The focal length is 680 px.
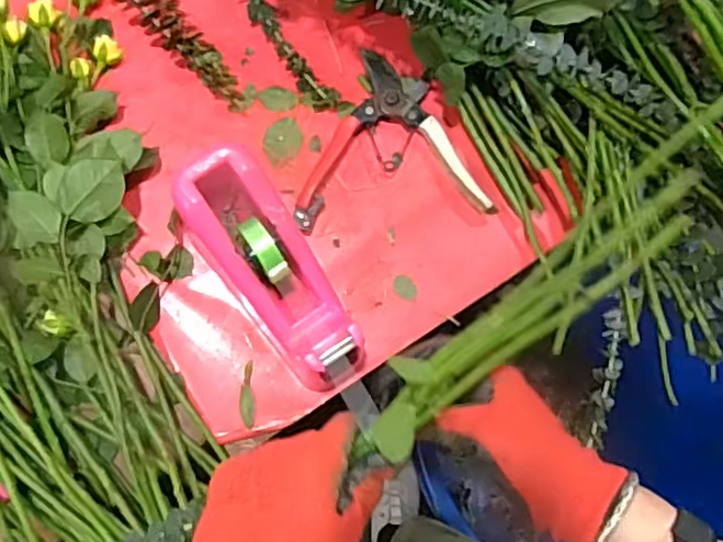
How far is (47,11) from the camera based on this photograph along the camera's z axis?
0.58 metres

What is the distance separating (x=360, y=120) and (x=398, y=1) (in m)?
0.11

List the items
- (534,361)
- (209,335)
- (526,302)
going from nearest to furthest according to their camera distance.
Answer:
(526,302) → (209,335) → (534,361)

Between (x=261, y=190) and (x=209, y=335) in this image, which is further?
(x=209, y=335)

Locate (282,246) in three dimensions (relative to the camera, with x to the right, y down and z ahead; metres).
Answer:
(-0.061, -0.019, 0.522)

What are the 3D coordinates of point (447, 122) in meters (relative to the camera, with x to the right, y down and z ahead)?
(0.080, -0.140, 0.641)

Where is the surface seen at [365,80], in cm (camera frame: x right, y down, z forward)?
(0.4, -17.9, 63.9)

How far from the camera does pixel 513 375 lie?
0.44 metres

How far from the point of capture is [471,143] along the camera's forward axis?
2.098 ft

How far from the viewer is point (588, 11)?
0.54 meters

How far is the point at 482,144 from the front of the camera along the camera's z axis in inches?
24.54

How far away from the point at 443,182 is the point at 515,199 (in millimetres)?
67

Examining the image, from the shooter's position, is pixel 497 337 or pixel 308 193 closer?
pixel 497 337

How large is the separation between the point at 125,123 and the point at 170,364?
22.1 centimetres

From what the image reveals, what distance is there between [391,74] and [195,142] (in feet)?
0.63

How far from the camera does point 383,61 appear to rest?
635 mm

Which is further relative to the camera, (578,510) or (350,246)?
(350,246)

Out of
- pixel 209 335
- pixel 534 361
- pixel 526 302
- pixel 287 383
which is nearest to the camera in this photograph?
pixel 526 302

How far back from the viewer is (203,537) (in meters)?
0.37

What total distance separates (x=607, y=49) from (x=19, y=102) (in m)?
0.49

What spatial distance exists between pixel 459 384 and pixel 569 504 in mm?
93

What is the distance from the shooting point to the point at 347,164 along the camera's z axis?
621 mm

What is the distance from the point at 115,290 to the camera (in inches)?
22.78
